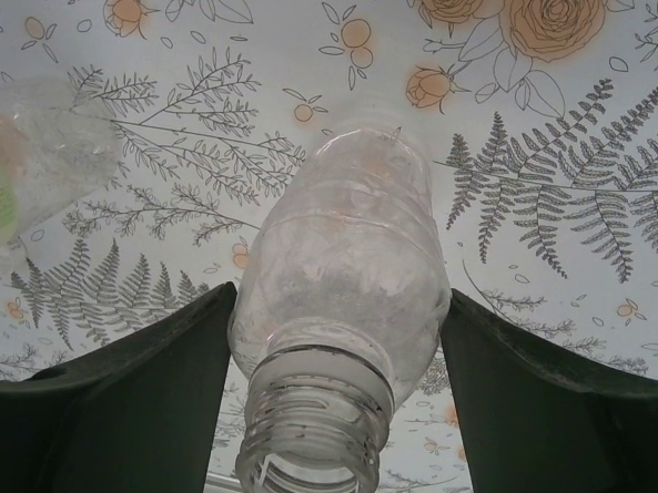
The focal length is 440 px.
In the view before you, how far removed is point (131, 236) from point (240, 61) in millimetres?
124

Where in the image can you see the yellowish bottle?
(34, 164)

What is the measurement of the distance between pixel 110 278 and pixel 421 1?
0.236 m

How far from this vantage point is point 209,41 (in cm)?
19.6

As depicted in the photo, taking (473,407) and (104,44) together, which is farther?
(104,44)

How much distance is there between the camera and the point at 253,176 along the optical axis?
0.226 metres

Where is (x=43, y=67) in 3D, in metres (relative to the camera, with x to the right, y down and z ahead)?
(-0.140, -0.088, 0.215)

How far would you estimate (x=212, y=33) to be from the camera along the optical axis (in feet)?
0.638

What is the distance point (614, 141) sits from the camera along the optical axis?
7.42 inches

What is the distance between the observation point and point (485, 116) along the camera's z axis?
0.193m

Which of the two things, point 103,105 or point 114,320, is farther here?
point 114,320

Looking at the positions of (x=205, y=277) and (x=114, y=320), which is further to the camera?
(x=114, y=320)

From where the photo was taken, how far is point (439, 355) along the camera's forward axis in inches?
10.44

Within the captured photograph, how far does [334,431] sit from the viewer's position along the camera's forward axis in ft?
0.315

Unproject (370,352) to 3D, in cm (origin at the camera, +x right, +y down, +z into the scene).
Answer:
(1.0, 2.7, 11.0)

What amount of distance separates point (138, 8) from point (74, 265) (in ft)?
0.534

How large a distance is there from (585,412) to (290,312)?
0.074 metres

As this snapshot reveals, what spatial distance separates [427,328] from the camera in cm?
12.6
